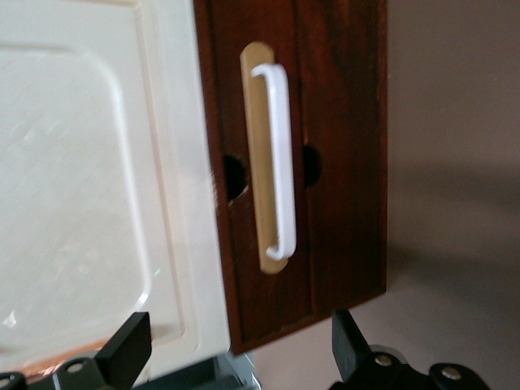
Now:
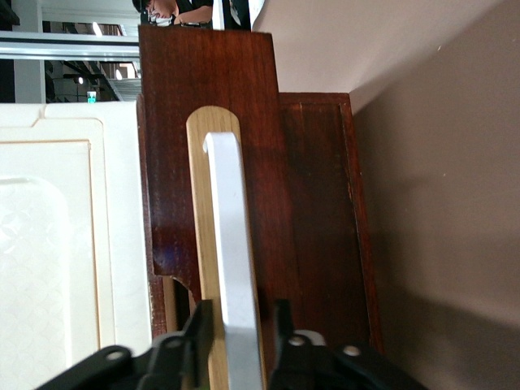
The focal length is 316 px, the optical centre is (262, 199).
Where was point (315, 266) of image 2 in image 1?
[347, 157]
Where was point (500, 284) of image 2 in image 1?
out of view
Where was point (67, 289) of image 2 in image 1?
[131, 179]
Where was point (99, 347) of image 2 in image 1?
[168, 233]
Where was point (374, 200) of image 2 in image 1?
[402, 100]
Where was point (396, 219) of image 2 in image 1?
[428, 116]
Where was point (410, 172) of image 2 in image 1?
[455, 74]
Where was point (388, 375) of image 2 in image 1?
on the gripper
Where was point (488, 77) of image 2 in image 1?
out of view
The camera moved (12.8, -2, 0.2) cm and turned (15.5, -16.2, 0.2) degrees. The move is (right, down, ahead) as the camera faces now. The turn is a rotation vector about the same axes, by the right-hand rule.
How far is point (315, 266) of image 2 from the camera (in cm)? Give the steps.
Same point in image 1: (347, 157)
Lens distortion: small
With the camera's turn undone = (347, 157) rotated by (-15.5, 16.2, -0.2) degrees = (454, 243)
Shift in x = 454 - 315 = 139 px
Pixels from centre = 454 - 262 = 192 px
Depth = (focal length · move right - pixels from centre · move ahead) / shift = (316 · 12.8 - 192 · 0.2) / 139 = (4044.8 - 38.4) / 139 = 4006.4 / 139 = 28.8 cm
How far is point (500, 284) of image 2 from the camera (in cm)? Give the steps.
Same point in image 1: out of view, so can't triangulate
Estimated depth ≈ 16.4 cm
